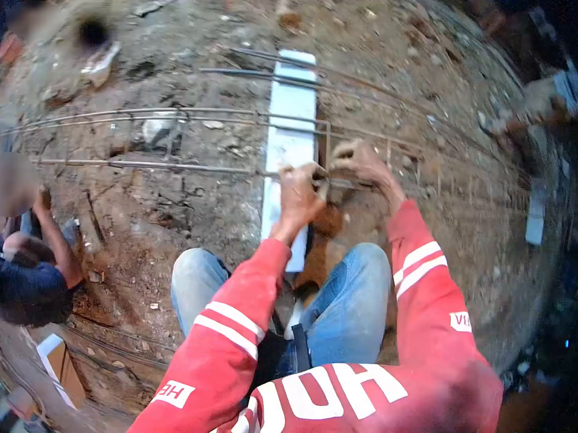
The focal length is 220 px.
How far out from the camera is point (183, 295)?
396 millimetres

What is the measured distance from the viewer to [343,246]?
0.812 metres

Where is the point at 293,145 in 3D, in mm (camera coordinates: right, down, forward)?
(13, -174, 528)

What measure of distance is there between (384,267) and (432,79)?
1.043 m

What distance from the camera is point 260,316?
1.035 feet

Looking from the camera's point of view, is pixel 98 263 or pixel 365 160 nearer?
pixel 365 160

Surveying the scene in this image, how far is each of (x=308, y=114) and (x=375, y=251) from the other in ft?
1.250

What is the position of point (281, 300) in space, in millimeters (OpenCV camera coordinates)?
(-26, 328, 828)

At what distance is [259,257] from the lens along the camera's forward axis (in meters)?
0.369

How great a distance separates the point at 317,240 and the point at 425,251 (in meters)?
0.473

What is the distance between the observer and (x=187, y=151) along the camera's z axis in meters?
0.662

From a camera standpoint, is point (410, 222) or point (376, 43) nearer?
point (410, 222)

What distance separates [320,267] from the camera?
0.814 metres

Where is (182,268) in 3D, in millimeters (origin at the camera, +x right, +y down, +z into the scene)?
(-216, 110, 408)

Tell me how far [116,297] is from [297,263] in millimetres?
788

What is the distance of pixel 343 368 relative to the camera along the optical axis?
0.818ft

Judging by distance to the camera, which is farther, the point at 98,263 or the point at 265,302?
the point at 98,263

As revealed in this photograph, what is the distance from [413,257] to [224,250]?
607 mm

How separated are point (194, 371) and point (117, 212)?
2.381 feet

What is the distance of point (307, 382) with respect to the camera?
0.223 m

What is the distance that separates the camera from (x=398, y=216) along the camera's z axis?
38.3 centimetres

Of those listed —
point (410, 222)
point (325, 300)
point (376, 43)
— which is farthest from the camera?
point (376, 43)

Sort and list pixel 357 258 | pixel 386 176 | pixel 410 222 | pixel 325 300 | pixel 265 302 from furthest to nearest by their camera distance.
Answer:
pixel 325 300
pixel 357 258
pixel 386 176
pixel 410 222
pixel 265 302
